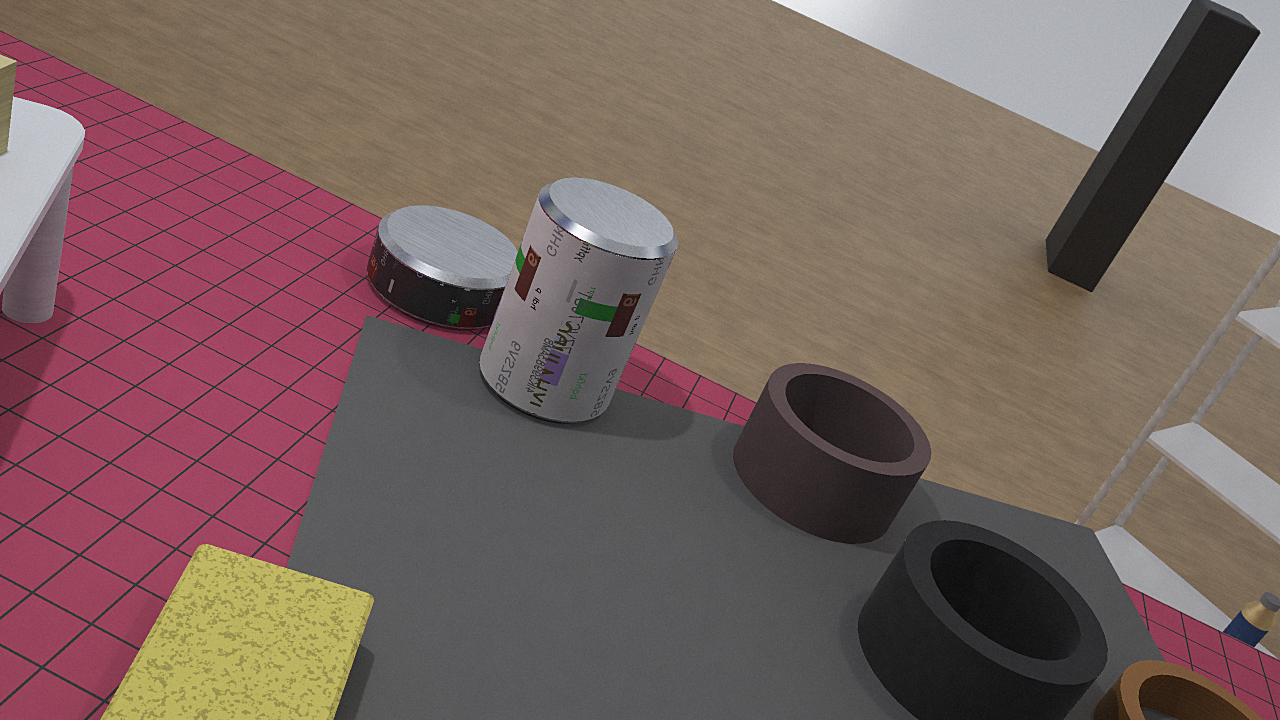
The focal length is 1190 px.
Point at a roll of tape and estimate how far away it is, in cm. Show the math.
Position in the image: (822, 471)
Opposite edges: (754, 408), (905, 499)
Size in pixels = √((905 - 754)² + (499 - 408)²) = 176 px
True size ≈ 9.2 cm
Distance from the camera = focal length × true size / size in pixels = 1190 × 9.2 / 176 = 62.2 cm
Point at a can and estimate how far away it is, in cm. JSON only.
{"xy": [440, 266], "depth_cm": 64.4}
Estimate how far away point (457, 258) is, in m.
0.658
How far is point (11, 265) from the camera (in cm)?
41.7
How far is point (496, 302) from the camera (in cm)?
66.3
